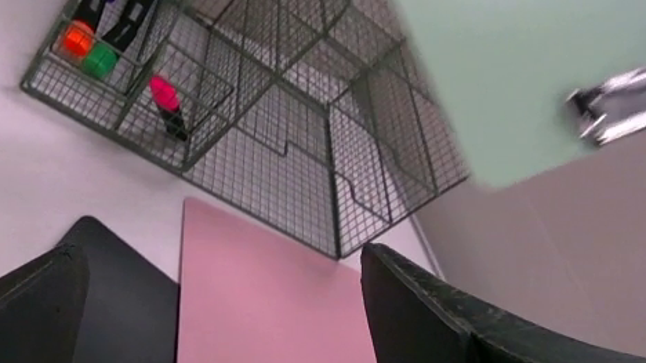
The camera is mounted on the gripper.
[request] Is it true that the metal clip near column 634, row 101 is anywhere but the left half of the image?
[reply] Yes
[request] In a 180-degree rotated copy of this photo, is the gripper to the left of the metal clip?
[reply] No
